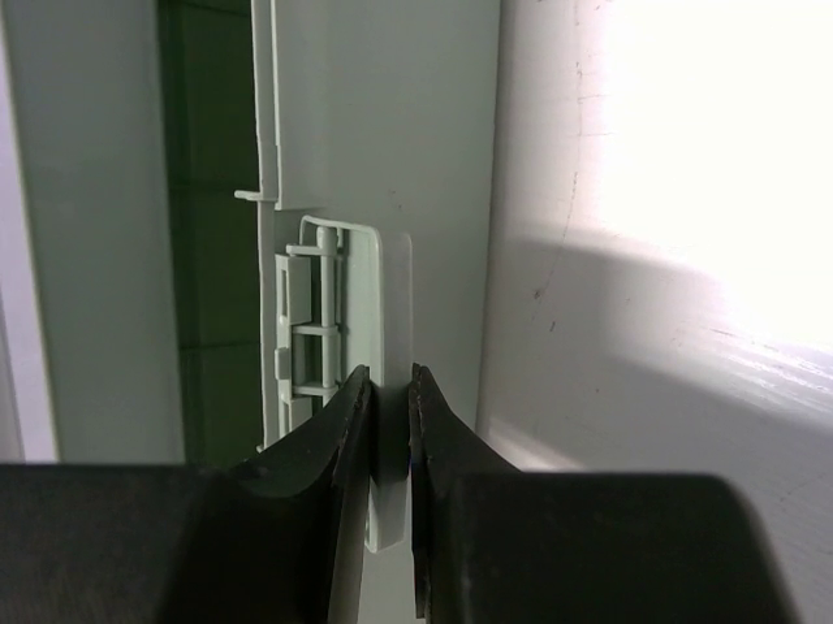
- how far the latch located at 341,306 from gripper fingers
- roughly 2.6 cm
